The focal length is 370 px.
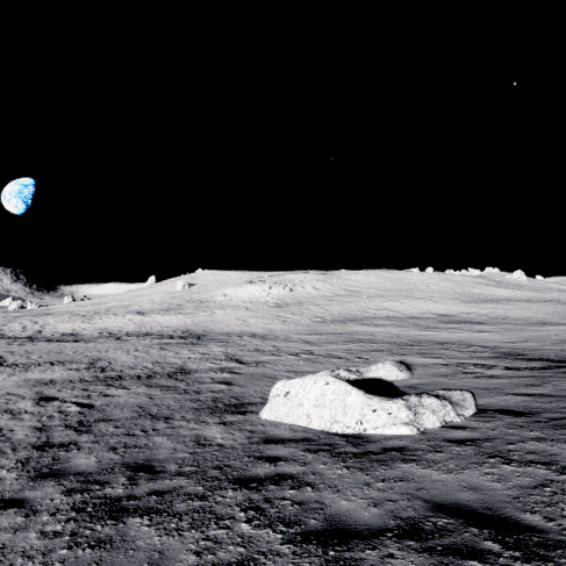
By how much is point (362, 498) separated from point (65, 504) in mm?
4440

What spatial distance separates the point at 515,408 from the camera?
9431 millimetres

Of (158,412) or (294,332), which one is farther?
(294,332)

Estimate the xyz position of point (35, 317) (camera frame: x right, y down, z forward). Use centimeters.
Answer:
(-3653, 504, 5837)

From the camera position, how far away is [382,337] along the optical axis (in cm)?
2908

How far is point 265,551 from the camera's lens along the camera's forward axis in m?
4.33

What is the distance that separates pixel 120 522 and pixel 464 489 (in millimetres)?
4686

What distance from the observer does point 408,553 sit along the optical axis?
3.99m

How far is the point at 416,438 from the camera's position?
7719mm

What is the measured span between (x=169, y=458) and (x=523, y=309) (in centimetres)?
4786

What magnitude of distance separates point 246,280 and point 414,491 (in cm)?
6466

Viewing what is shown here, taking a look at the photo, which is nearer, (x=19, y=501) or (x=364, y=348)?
(x=19, y=501)

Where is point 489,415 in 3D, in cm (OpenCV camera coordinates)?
(504, 320, 898)

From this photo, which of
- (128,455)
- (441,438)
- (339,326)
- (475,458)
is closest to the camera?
(475,458)

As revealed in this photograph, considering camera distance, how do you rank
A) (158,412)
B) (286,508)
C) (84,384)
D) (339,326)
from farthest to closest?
1. (339,326)
2. (84,384)
3. (158,412)
4. (286,508)

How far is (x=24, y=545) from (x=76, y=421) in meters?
7.13

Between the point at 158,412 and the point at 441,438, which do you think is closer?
the point at 441,438

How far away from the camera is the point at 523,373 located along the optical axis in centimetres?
1451

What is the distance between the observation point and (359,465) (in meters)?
6.56

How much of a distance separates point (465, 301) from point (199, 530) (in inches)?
2096

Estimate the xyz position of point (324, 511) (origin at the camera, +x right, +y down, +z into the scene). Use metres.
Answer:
(0.57, 2.97, 5.06)

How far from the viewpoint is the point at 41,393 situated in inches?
600

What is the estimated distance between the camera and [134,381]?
54.7ft
